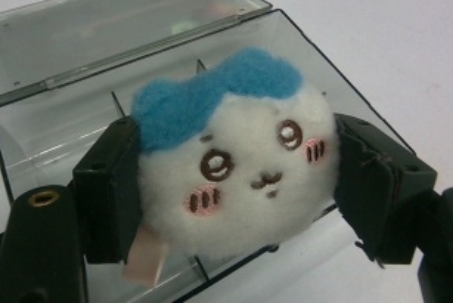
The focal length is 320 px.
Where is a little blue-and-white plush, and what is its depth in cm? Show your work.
Location: (239, 158)
Opposite edges: (139, 179), (334, 126)
Span in the image = sqrt((334 - 139)^2 + (179 - 126)^2) = 202 px
Physical span: about 5.1 cm
Depth = focal length * physical span / span in the image = 320 * 5.1 / 202 = 8.1 cm
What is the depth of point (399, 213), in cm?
6.7
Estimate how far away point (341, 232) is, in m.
0.184
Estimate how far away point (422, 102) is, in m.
0.238
